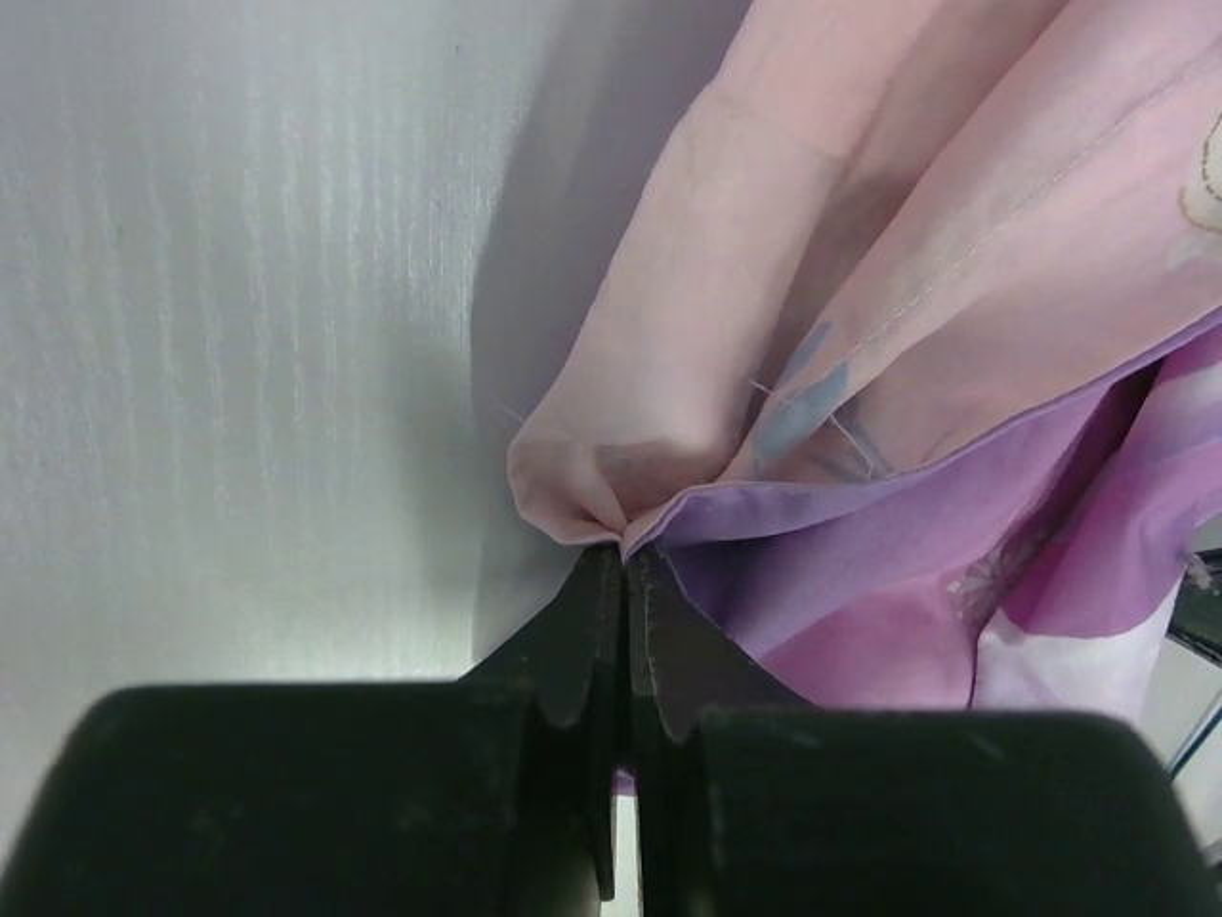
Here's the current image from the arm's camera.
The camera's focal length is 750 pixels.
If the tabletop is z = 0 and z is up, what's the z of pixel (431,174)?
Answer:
About 0.0 inches
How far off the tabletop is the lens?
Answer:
About 4.1 inches
